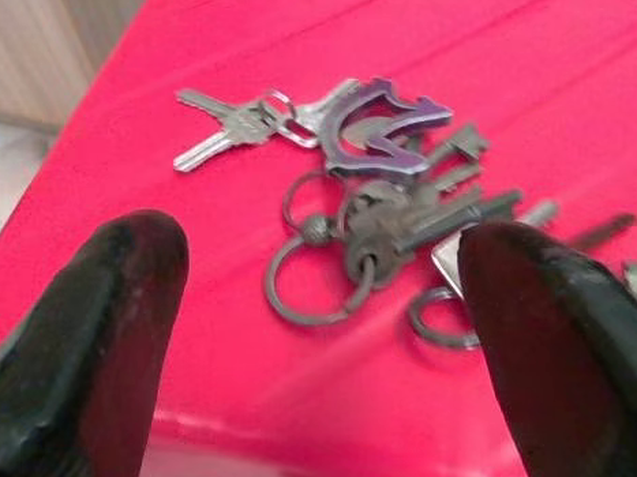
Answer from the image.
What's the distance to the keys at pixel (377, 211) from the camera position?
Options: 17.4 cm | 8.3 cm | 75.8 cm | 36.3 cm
17.4 cm
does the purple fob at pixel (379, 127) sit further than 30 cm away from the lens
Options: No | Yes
No
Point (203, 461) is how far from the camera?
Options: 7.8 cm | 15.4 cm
15.4 cm
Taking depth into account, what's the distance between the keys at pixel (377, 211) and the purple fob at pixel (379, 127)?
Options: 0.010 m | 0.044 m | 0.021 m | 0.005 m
0.044 m
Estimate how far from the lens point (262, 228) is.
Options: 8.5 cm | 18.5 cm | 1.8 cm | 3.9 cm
18.5 cm
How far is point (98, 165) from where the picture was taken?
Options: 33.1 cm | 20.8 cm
20.8 cm
